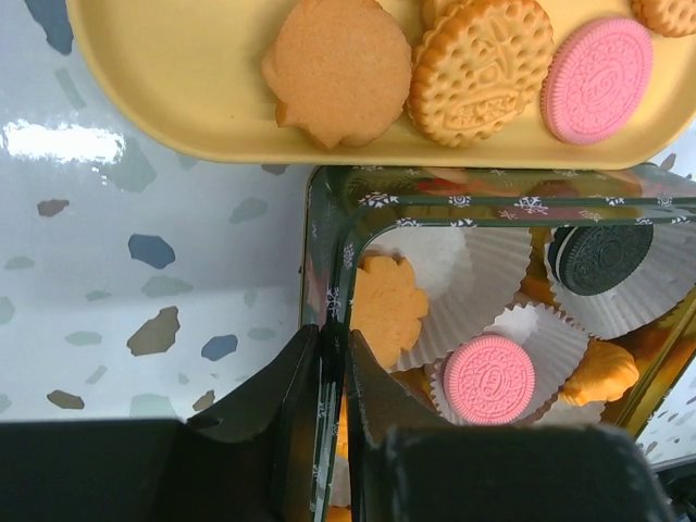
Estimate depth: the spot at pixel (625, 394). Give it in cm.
20.9 cm
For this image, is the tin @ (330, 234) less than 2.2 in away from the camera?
No
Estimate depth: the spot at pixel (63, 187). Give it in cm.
12.6 cm
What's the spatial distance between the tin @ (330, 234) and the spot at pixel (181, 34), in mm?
67 mm
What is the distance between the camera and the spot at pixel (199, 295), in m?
0.160 m
